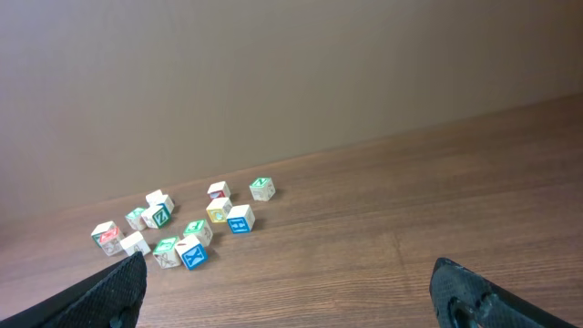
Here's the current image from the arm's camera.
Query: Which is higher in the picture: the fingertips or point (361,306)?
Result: The fingertips.
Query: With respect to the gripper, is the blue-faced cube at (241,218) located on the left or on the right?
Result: Left.
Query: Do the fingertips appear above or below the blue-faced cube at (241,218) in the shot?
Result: Below.
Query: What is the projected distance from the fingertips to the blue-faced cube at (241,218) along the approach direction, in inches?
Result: 11.5in.
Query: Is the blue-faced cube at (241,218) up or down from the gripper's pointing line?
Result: Down.
